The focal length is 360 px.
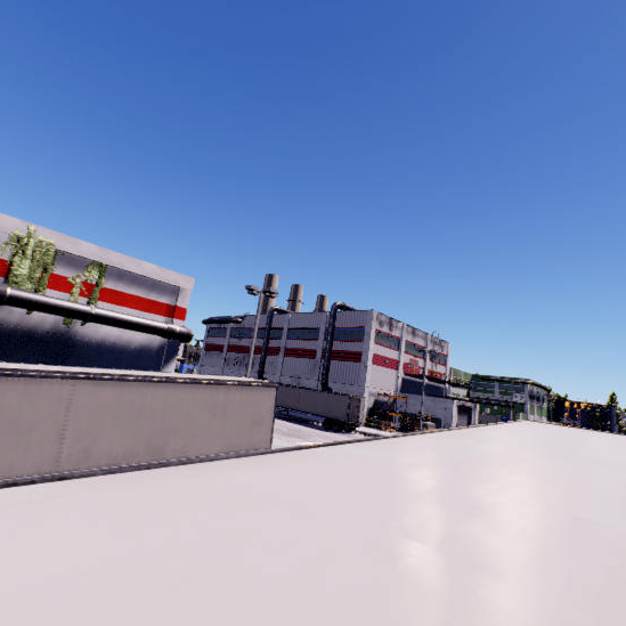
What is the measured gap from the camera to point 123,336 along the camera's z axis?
2471 cm

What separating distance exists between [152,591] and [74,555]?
39cm

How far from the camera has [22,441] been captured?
9.28m

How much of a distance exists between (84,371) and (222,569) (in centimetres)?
1172

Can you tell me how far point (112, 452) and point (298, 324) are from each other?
47.0 m

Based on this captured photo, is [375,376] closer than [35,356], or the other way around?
[35,356]

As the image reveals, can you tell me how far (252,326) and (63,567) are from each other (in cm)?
6493

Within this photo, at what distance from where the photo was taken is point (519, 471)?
3542 millimetres

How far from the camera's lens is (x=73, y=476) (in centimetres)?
213

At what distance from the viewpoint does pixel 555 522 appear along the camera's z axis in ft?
7.40

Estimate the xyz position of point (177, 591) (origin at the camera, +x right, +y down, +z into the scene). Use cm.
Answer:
(-46, 94, 123)

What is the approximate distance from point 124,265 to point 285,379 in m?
35.7

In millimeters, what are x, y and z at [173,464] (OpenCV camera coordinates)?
(-988, 1082, 2580)

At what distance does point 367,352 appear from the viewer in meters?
47.2

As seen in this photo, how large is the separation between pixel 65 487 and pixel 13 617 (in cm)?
110

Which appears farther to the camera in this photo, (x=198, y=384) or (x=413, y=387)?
(x=413, y=387)

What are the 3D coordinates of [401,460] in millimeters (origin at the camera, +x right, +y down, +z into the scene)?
(849, 1415, 3511)

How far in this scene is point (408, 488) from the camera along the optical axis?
263 cm

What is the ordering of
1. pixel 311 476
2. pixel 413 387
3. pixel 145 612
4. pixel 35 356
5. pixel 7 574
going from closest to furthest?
pixel 145 612
pixel 7 574
pixel 311 476
pixel 35 356
pixel 413 387

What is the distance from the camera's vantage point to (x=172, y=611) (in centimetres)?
113

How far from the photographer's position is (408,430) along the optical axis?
48.0 metres

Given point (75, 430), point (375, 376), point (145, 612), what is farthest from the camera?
point (375, 376)

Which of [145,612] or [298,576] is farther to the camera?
[298,576]
